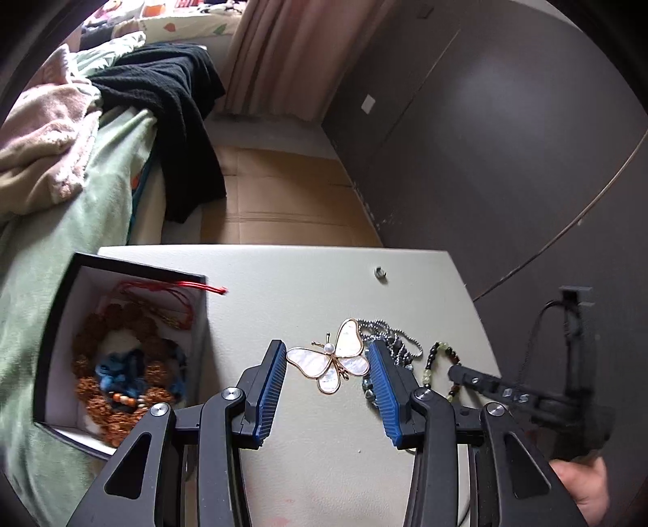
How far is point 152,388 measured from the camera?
4.47 inches

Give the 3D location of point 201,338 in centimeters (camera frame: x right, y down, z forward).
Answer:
(-8.0, 3.6, 14.2)

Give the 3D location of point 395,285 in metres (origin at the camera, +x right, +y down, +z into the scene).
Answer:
(0.078, 0.004, 0.272)

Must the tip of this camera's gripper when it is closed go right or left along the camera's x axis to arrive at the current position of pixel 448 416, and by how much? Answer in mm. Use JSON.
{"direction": "right", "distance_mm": 39}

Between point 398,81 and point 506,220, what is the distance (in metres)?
0.771

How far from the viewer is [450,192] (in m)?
0.682

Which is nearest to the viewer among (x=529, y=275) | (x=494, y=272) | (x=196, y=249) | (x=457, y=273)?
(x=196, y=249)

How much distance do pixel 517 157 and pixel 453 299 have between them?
518 mm

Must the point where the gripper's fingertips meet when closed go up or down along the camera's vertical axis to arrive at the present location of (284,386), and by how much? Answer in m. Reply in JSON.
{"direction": "down", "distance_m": 0.044}

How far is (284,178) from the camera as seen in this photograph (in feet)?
3.305

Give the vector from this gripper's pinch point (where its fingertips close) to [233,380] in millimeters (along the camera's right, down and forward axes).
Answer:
(-66, 37, 32)

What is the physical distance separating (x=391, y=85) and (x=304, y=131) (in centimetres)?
63.9

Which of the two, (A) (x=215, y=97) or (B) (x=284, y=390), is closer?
(B) (x=284, y=390)

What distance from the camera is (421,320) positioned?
0.853ft

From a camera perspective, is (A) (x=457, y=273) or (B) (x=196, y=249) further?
(A) (x=457, y=273)

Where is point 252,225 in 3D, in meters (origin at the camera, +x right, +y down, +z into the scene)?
(-0.252, -0.191, 0.812)

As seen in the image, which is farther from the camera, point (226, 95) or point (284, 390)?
point (226, 95)

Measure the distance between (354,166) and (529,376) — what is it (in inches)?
45.31

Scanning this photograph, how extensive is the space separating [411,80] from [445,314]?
3.274ft

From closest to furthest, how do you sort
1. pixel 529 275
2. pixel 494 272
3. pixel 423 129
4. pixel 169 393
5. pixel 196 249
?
pixel 169 393 → pixel 196 249 → pixel 529 275 → pixel 494 272 → pixel 423 129

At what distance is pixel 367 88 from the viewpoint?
3.193 ft

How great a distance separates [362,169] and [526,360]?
3.360 ft

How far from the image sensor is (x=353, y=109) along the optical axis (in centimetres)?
110.2

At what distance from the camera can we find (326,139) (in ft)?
4.427

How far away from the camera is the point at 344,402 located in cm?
18.5

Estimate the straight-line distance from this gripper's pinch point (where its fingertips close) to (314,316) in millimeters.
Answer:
86

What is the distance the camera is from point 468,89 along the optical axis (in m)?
0.527
